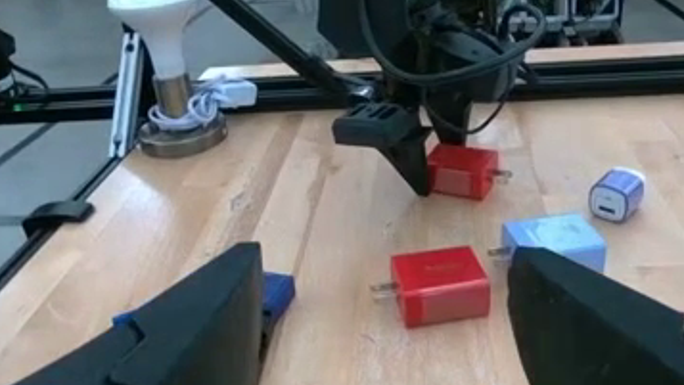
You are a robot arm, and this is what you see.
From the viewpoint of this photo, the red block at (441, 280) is 15 inches away.
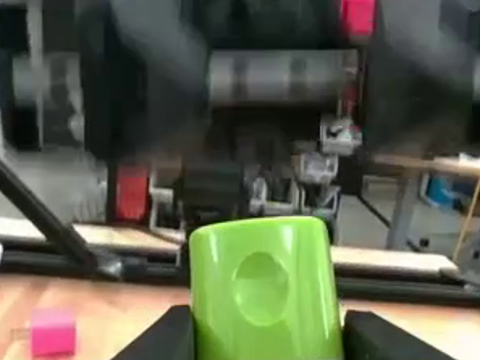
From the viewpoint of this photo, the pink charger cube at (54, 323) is 18 inches away.
